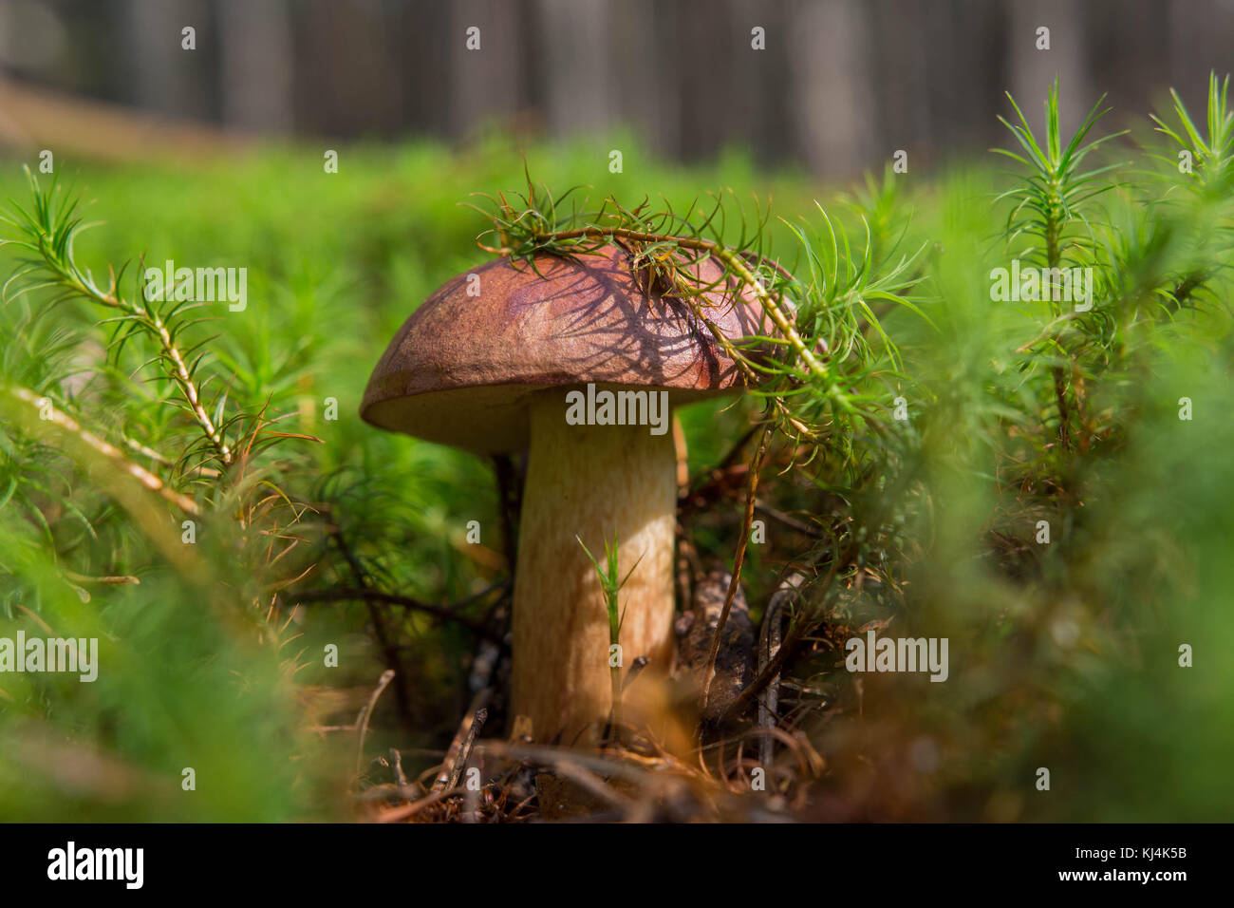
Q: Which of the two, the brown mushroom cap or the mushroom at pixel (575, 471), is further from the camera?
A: The mushroom is farther.
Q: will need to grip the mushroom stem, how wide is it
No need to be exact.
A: Roughly 23mm.
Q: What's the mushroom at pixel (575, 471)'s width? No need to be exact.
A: Probably around 56mm.
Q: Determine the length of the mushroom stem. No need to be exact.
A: My estimate is 48mm.
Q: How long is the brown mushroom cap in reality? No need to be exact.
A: My estimate is 51mm.
